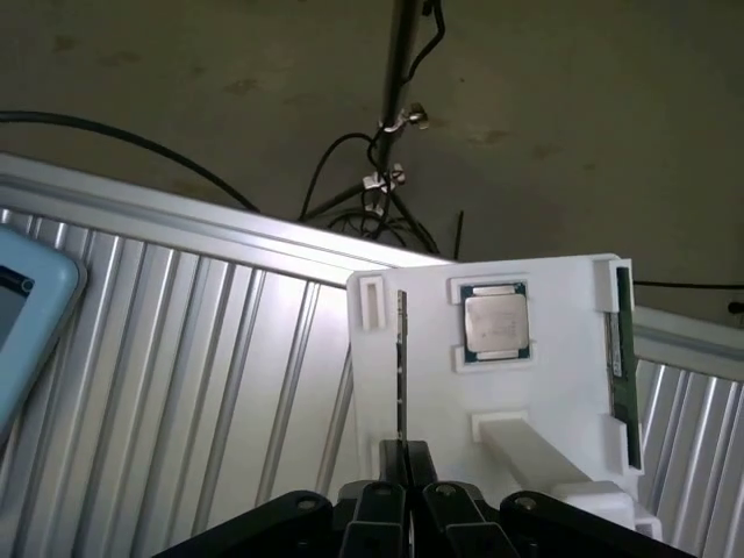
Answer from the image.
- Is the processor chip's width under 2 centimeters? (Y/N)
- N
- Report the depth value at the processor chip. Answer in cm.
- 30.8 centimeters
